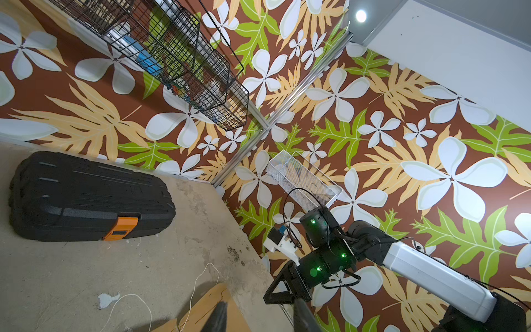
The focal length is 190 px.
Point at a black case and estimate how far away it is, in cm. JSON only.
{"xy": [72, 194], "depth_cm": 28.9}
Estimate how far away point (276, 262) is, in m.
0.776
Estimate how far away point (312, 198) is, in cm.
76.5
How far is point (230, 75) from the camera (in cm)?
55.7
